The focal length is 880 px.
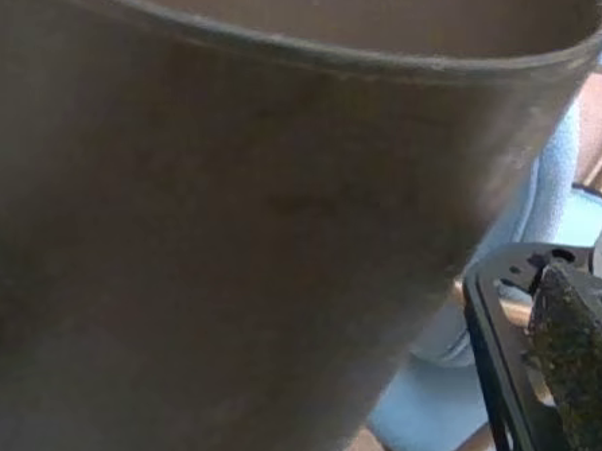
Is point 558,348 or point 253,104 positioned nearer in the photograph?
point 253,104

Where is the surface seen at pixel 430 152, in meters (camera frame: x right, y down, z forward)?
(0.011, -0.006, 0.085)

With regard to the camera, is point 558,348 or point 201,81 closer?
point 201,81

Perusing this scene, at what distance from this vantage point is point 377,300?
9.8cm

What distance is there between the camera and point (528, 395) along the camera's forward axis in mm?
402

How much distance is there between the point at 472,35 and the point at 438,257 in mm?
41

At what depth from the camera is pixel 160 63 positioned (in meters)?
0.075

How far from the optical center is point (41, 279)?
92 millimetres

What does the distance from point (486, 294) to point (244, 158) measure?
0.385 metres

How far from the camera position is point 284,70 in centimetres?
7.5

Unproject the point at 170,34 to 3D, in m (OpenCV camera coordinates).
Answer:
(-0.011, -0.016, 0.073)

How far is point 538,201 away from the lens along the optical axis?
62.8cm

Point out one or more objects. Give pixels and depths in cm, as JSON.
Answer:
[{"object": "matte black cup", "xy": [201, 276], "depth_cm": 8.8}]

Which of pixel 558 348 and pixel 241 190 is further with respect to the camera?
pixel 558 348

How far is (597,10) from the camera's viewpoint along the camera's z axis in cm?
10.5

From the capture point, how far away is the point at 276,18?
0.144 metres

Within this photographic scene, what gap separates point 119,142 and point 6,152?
14 millimetres
